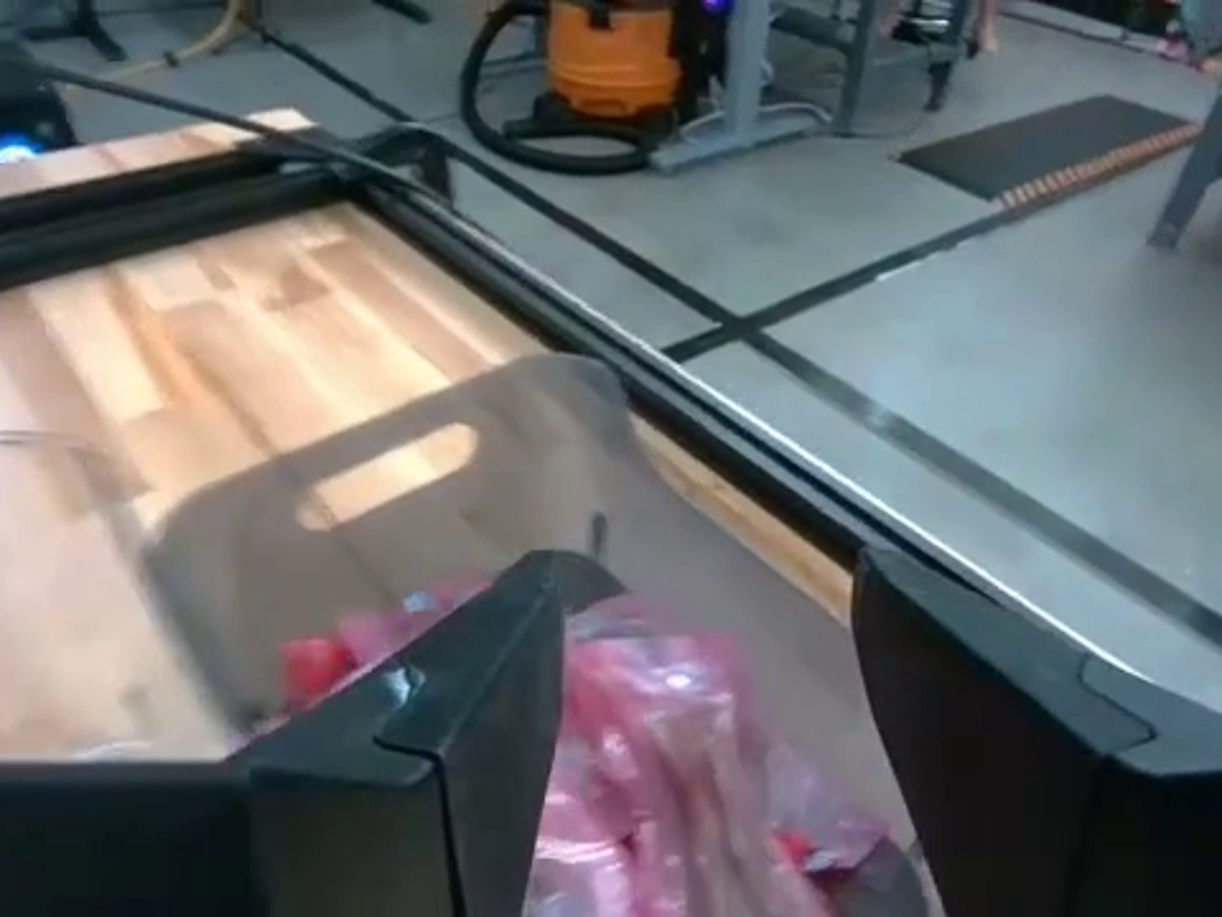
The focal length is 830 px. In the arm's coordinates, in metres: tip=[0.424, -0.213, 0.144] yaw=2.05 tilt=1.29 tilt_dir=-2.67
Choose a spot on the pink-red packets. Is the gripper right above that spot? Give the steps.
Pink-red packets: pixel (635, 727)
Where the gripper would land: below the picture
Gap right in the picture ≈ -0.013 m
Gap up in the picture ≈ 0.058 m
Picture right, in the arm's axes = (cos(yaw), sin(yaw)) = (cos(2.05), sin(2.05)) = (-0.461, 0.887)
Picture up, in the arm's axes = (-sin(yaw), cos(yaw)) = (-0.887, -0.461)
Move = gap right × picture right + gap up × picture up = -0.013 × (-0.461, 0.887) + 0.058 × (-0.887, -0.461) = (-0.045, -0.038) m
New position = tip + move = (0.424, -0.213) + (-0.045, -0.038) = (0.379, -0.251) m
Length of the move = √((-0.045)² + (-0.038)²) = 0.059 m
Lined up (within 0.02 m)? 0.059 ≥ 0.02, so no
